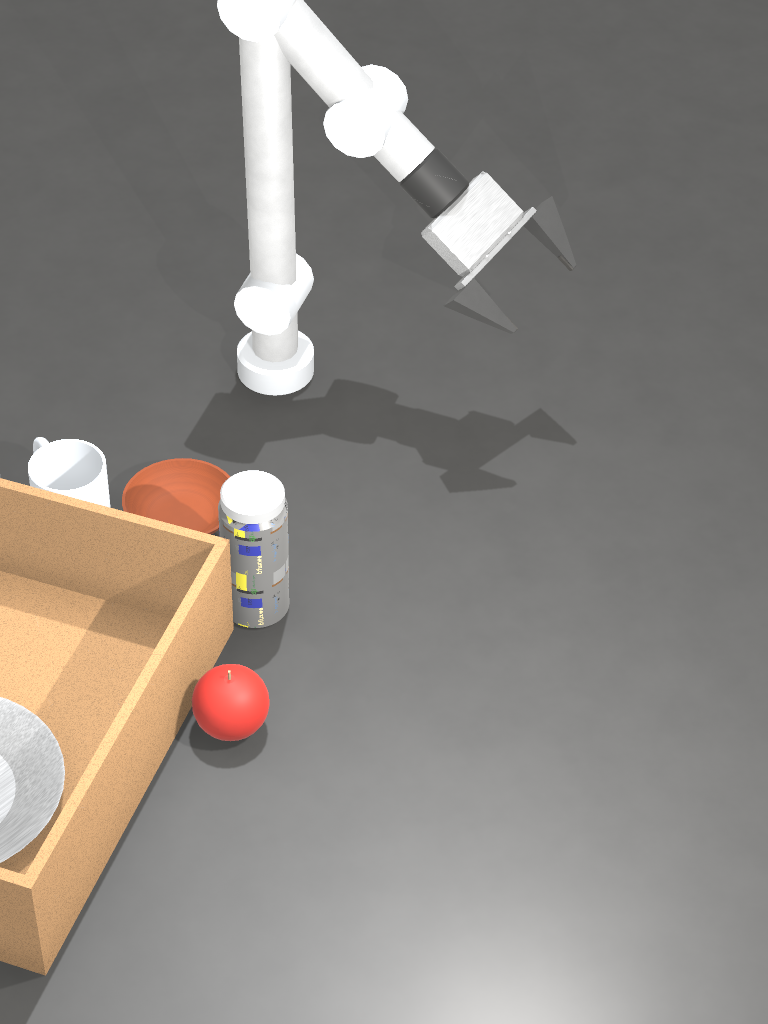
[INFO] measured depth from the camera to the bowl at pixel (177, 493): 2.06 metres
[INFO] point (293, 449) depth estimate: 2.11 metres
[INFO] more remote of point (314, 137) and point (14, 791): point (314, 137)
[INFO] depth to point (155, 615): 1.94 metres
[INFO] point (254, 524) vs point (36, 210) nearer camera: point (254, 524)
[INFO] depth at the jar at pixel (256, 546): 1.85 metres
